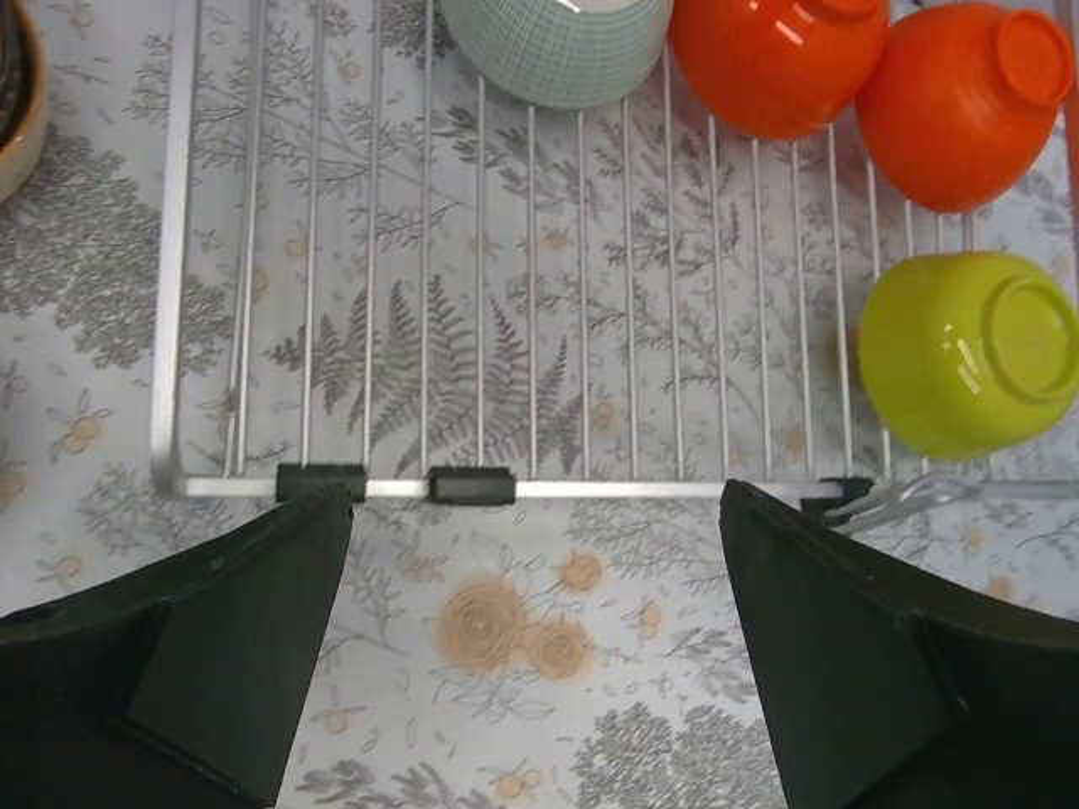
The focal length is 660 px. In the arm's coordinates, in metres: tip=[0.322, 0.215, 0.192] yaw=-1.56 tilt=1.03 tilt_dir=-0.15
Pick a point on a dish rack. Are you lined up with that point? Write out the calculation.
Dish rack: at (639, 487)
Spot straight below the gripper: (473, 498)
Offset right in the image ~ 0.072 m
Offset up in the image ~ 0.005 m
Image right, in the arm's axes = (cos(yaw), sin(yaw)) = (cos(-1.56), sin(-1.56)) = (0.011, -1.000)
Image up, in the arm's axes = (-sin(yaw), cos(yaw)) = (1.000, 0.011)
Move = offset right * image right + offset up * image up = 0.072 * (0.011, -1.000) + 0.005 * (1.000, 0.011) = (0.006, -0.072) m
Target = tip + move = (0.322, 0.215) + (0.006, -0.072) = (0.328, 0.143) m
Length of the move = sqrt(0.006**2 + (-0.072)**2) = 0.072 m
Lined up (within 0.02 m)? 0.072 >= 0.02, so no
